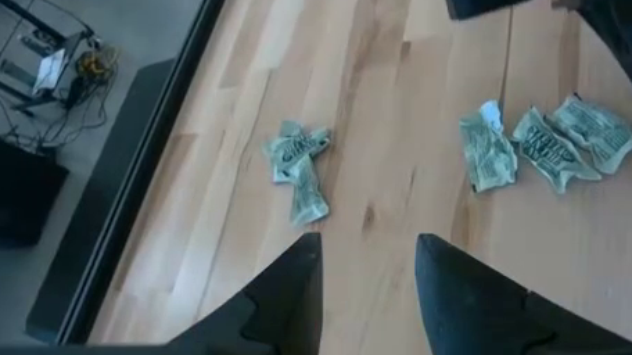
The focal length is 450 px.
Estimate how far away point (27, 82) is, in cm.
295.3
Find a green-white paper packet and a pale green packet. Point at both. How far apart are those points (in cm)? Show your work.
Green-white paper packet: at (549, 150), depth ~ 26.0 cm
Pale green packet: at (489, 157), depth ~ 28.1 cm
Difference across the image ~ 2.8 cm
Depth difference = 28.1 - 26.0 = 2.1 cm
Total distance = sqrt(difference across the image**2 + depth difference**2) = sqrt(2.8**2 + 2.1**2) = 3.5 cm
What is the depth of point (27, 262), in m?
2.246
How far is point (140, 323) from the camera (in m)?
0.394
